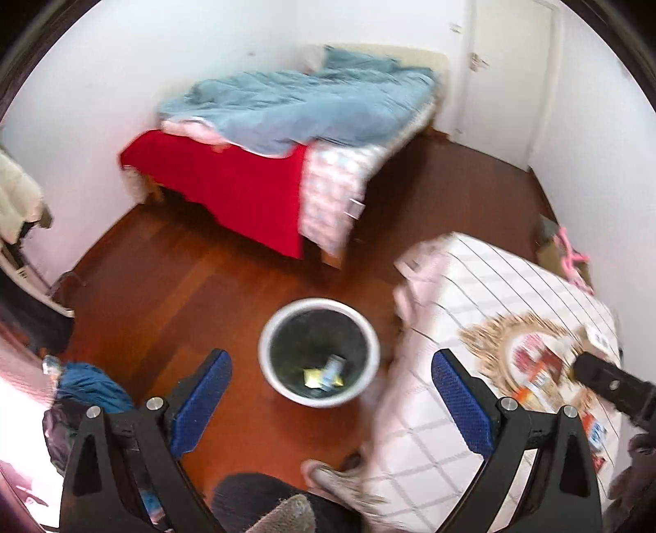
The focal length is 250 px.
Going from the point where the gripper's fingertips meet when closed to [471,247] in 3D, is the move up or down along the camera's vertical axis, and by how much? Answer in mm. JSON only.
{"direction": "up", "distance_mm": 100}

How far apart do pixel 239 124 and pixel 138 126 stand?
3.590 feet

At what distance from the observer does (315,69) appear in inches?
73.82

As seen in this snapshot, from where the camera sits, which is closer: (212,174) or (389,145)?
(389,145)

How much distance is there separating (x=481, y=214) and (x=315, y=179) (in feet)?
3.697

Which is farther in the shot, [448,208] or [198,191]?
[448,208]

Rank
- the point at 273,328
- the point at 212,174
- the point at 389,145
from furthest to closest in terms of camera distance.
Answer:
the point at 212,174 → the point at 389,145 → the point at 273,328

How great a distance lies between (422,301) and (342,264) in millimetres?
496

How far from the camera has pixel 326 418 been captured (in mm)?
651

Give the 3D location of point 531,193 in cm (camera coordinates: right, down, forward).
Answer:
(171.9, -72.9, 155.7)

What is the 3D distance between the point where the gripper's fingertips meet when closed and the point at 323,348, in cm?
59.5

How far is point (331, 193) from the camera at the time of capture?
67.6 cm

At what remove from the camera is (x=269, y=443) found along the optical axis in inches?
23.55

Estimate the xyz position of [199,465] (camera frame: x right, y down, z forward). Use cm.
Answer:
(-39.4, 56.4, 52.5)

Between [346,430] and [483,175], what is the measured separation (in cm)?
199.4

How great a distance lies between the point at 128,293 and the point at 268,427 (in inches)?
35.22

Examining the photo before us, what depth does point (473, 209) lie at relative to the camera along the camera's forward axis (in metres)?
1.304

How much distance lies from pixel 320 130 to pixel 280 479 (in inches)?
38.46

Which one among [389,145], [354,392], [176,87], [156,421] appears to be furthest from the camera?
[176,87]

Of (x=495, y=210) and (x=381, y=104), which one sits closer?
(x=381, y=104)

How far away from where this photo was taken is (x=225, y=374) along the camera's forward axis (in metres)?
0.102

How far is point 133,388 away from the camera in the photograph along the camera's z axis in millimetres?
646

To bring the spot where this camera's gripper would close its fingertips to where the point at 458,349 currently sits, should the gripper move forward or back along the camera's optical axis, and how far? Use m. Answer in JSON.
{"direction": "forward", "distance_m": 0.202}

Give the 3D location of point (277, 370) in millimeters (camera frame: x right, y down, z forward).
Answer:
(-118, 206, 527)

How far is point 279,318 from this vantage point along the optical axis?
0.549m

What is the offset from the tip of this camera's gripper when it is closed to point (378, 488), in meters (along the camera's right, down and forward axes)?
(0.058, 0.216, 0.089)

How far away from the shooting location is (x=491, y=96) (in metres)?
1.499
